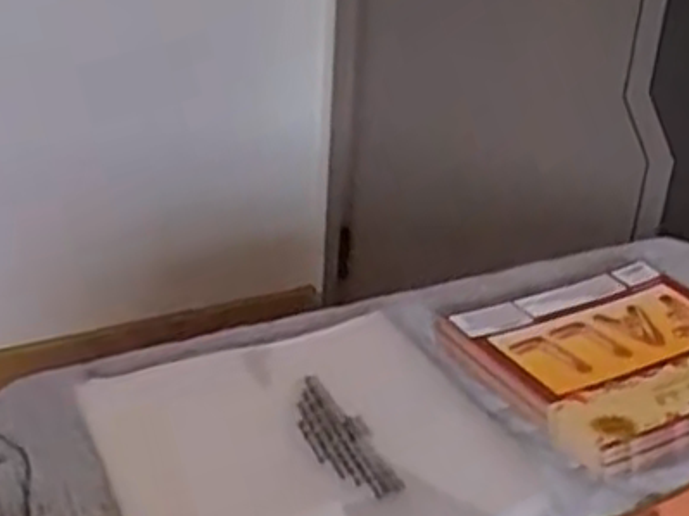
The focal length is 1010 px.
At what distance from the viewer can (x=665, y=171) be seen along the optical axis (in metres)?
1.201

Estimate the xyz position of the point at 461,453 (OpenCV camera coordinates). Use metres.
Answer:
(0.069, 0.114, 0.589)

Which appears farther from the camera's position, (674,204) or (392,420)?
(674,204)

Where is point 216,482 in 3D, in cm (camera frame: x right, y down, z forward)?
(-7.2, 12.6, 56.9)

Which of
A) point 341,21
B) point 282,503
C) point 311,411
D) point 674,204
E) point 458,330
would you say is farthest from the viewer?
point 341,21

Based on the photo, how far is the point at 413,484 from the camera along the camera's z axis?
21.78 inches

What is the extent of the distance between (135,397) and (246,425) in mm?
70

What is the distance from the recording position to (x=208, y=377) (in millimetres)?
633

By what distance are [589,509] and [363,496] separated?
127 mm

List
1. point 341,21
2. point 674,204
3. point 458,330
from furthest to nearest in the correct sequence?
point 341,21
point 674,204
point 458,330

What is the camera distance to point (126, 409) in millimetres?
602

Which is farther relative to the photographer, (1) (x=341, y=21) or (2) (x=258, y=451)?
(1) (x=341, y=21)

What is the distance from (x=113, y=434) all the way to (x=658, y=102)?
2.791 ft

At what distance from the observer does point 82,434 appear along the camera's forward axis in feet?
1.917

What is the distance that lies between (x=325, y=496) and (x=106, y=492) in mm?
118

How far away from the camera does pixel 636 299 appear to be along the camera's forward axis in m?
0.744

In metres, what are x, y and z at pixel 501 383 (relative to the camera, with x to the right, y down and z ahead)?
(0.102, 0.082, 0.652)

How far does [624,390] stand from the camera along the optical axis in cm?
63.4

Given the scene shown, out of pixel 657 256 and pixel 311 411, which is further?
pixel 657 256

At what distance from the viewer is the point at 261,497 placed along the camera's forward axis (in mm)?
558

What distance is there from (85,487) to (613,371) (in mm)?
335

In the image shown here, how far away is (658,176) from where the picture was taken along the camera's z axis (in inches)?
47.74

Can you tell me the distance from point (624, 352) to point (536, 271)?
119 millimetres
